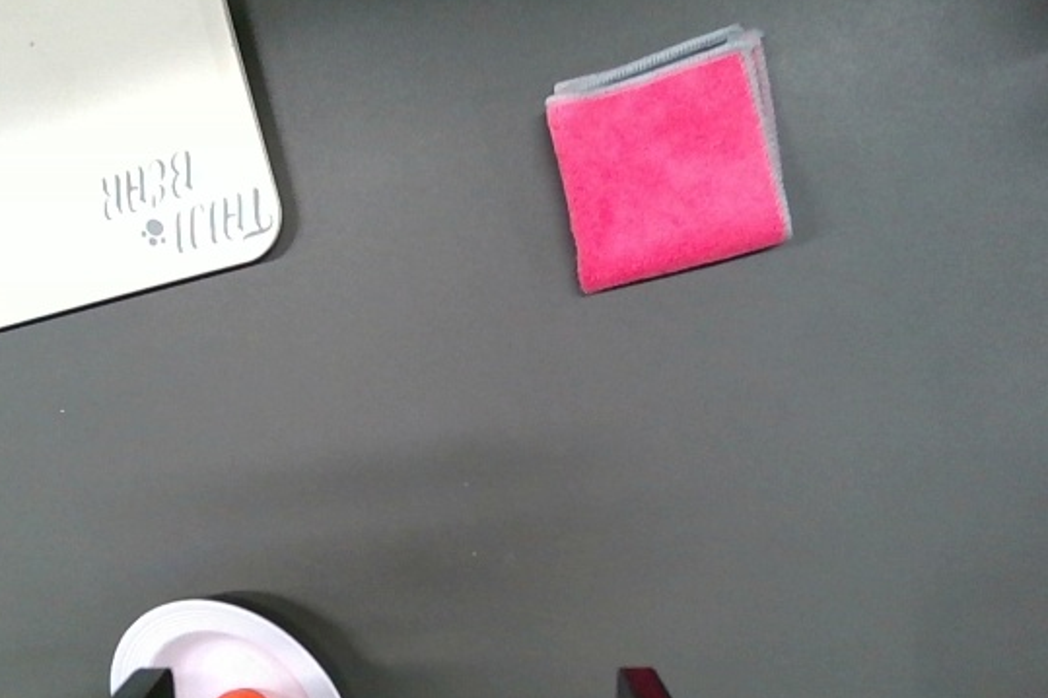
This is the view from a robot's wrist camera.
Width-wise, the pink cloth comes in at 5 in.
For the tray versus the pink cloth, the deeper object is the tray.
